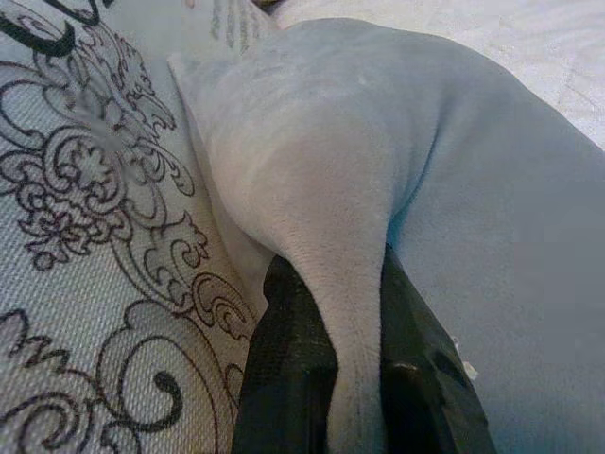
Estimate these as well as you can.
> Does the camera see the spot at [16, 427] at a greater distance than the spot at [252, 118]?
no
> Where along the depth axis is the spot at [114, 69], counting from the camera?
~18.2 centimetres
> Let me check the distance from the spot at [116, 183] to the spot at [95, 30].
~10.3 centimetres
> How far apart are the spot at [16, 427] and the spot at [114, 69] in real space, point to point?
~15.8 centimetres
